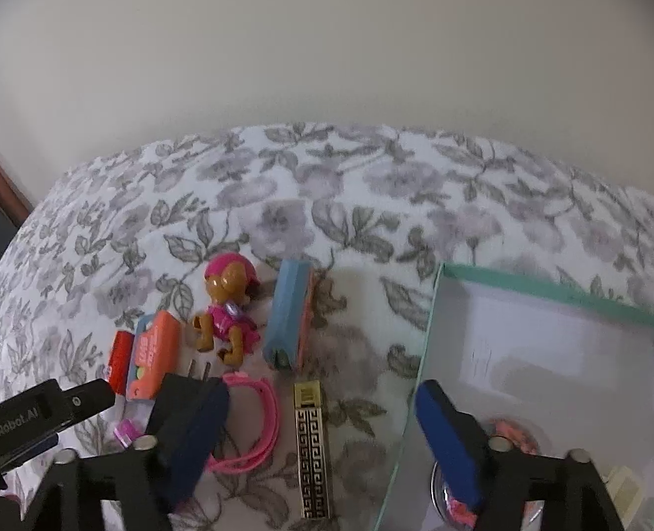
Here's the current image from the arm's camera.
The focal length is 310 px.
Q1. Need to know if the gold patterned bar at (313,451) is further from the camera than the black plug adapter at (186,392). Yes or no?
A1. no

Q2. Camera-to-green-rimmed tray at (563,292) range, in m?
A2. 0.162

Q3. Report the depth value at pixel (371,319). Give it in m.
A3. 0.200

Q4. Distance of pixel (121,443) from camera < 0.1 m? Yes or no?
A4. no

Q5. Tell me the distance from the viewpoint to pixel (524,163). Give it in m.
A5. 0.277

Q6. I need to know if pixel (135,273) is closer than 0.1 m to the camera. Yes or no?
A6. no

